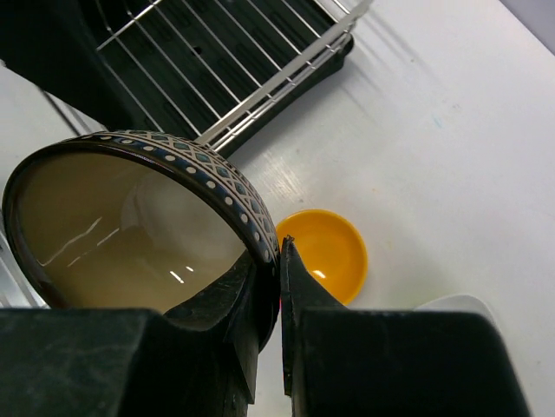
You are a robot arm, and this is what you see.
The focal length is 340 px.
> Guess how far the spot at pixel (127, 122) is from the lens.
about 16.8 cm
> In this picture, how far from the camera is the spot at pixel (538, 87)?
about 43.5 cm
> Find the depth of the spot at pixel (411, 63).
about 44.8 cm
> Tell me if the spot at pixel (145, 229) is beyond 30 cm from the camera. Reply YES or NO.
NO
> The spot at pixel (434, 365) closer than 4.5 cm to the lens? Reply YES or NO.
YES
